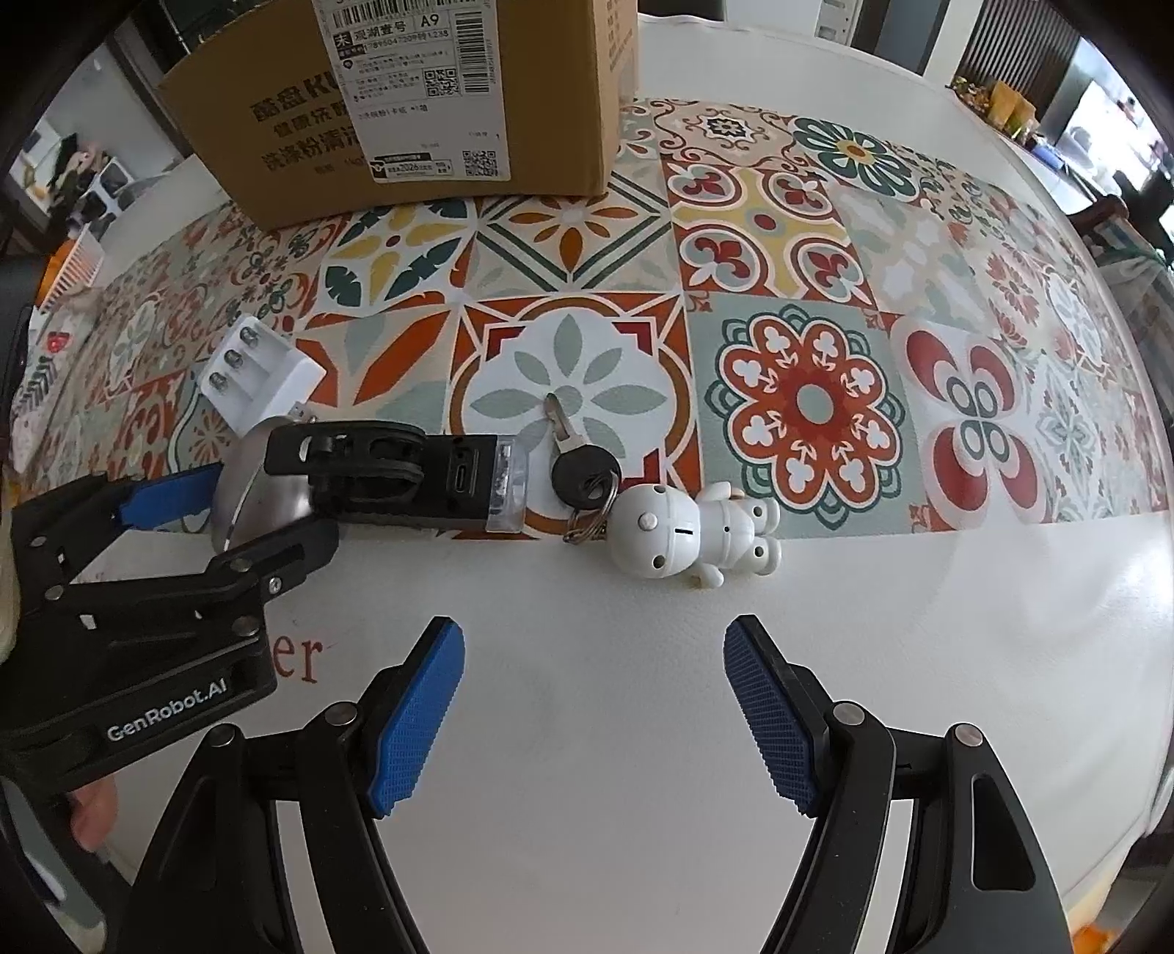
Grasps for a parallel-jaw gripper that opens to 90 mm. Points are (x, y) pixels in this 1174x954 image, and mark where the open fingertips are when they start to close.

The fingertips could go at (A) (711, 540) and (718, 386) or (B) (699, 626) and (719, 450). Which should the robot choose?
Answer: B

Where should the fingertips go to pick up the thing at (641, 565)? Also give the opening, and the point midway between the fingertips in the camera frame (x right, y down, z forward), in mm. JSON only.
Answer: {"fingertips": [[683, 619], [699, 451]], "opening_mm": 53, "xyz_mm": [31, 8, 137]}

